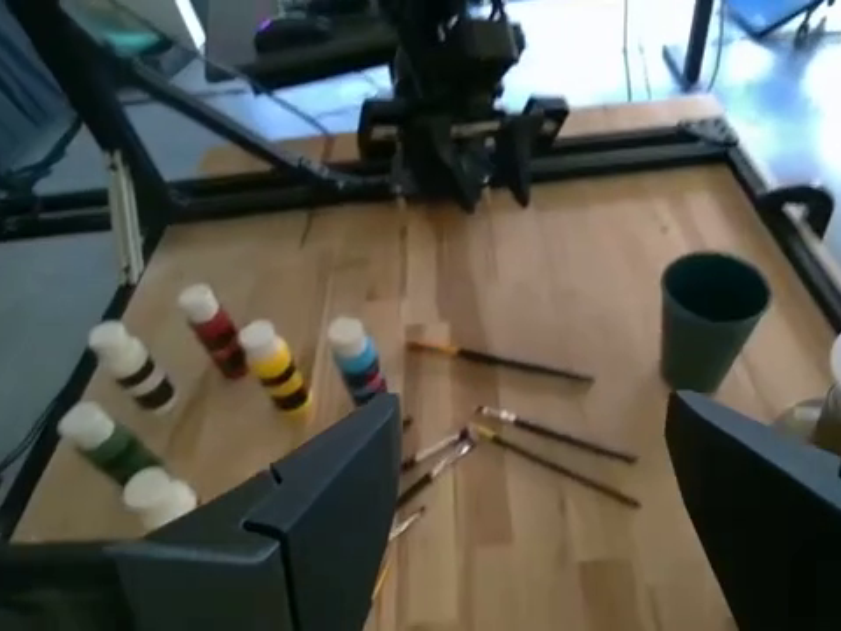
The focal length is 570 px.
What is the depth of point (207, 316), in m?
0.490
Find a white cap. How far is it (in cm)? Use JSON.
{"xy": [84, 426], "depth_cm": 40.1}
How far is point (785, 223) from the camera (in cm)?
62.0
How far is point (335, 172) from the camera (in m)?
0.722
